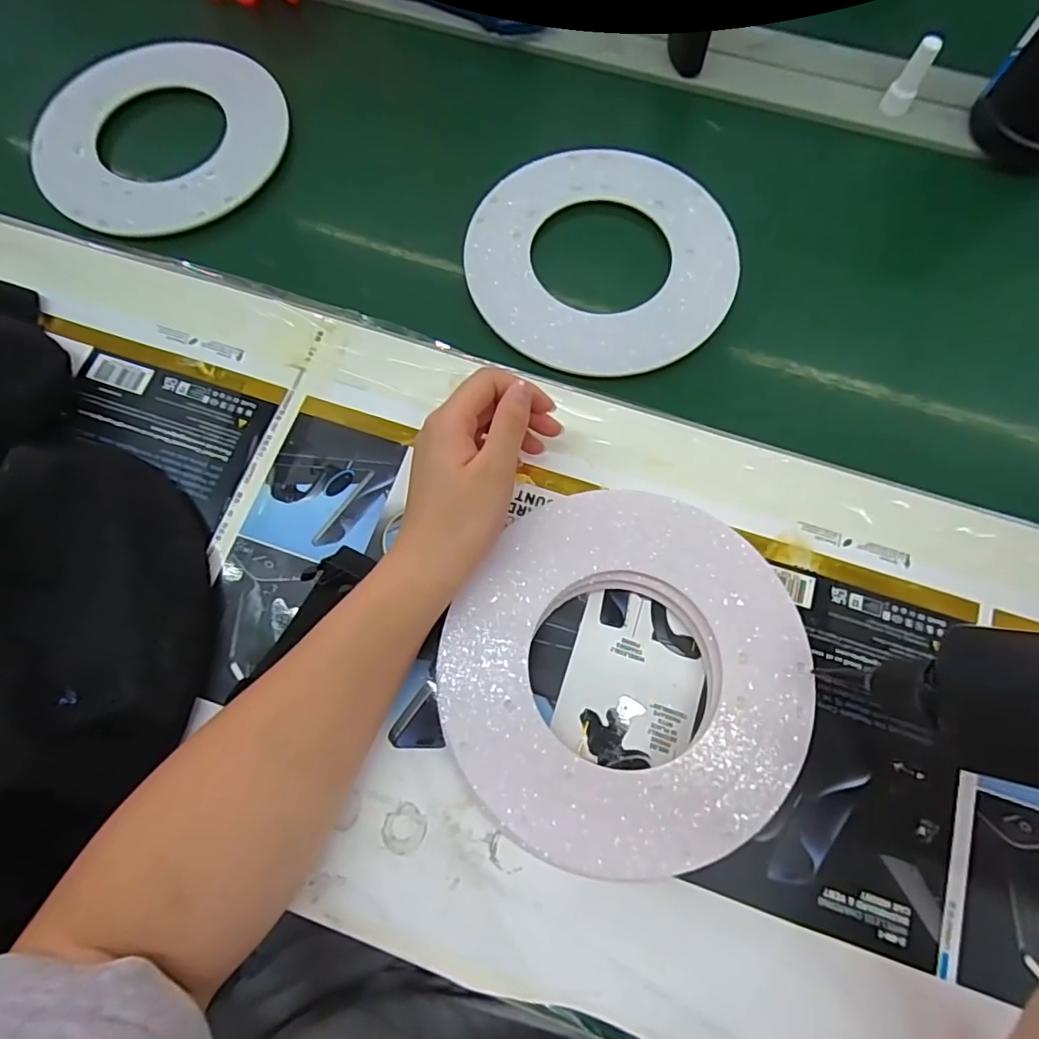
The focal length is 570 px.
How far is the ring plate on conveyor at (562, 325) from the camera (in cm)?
41.6
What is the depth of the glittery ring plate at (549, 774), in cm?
31.5
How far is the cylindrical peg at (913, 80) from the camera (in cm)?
43.8
